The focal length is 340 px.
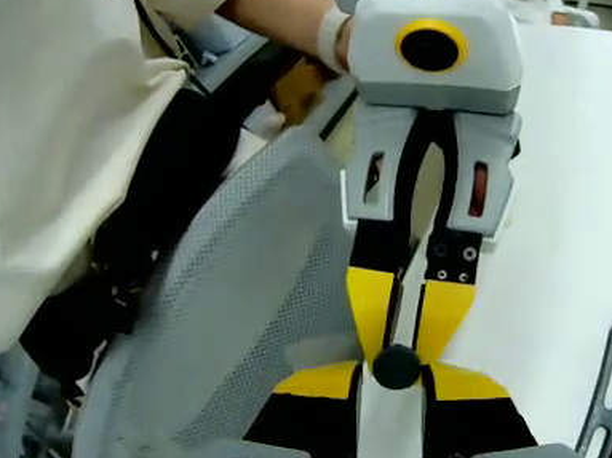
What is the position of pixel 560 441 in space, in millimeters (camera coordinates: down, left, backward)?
(155, -161, -151)

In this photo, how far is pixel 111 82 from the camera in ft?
0.60

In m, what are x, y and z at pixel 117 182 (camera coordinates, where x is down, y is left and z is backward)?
(-0.026, 0.120, -0.189)

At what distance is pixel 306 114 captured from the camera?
1653mm

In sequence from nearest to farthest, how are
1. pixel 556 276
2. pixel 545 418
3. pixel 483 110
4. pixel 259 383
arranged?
pixel 483 110, pixel 545 418, pixel 556 276, pixel 259 383

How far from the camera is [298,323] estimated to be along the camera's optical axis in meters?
0.30

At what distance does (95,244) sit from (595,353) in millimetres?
346

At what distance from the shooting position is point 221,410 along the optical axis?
0.28 m

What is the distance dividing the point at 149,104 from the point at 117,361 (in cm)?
19.1

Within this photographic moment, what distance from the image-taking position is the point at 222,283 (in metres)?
0.27

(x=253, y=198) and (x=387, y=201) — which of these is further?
(x=253, y=198)

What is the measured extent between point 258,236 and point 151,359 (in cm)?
13.7

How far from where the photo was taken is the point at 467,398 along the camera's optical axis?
0.246ft

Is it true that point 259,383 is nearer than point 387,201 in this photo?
No

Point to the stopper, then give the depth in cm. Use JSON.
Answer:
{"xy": [397, 363], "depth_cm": 11.5}

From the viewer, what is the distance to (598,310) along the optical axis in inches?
7.14

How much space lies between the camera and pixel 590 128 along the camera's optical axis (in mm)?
261

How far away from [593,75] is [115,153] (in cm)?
52.9
